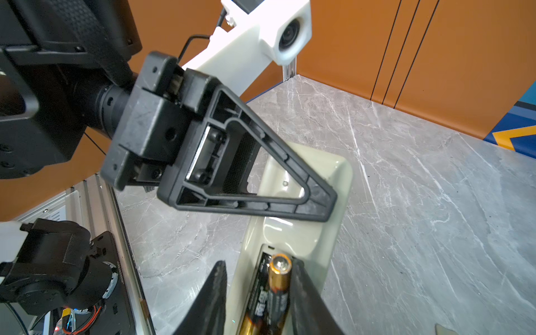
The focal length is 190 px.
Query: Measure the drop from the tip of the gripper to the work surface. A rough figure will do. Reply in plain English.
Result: The drop is 24 cm.
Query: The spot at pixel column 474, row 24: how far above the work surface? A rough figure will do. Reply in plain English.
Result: Its height is 19 cm.
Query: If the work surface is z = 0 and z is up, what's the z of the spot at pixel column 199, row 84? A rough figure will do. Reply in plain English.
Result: It's 30 cm up.
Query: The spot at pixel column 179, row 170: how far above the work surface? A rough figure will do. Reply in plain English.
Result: Its height is 27 cm.
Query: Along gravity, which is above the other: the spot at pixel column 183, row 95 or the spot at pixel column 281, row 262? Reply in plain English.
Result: The spot at pixel column 183, row 95 is higher.
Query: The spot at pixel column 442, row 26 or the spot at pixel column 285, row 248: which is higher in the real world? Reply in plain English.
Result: The spot at pixel column 285, row 248 is higher.
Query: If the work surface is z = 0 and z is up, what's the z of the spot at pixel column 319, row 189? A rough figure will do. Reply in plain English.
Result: It's 26 cm up.
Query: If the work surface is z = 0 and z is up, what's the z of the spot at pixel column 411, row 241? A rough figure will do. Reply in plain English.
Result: It's 0 cm up.
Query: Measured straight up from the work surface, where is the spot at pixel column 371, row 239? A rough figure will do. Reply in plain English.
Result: It's 0 cm up.
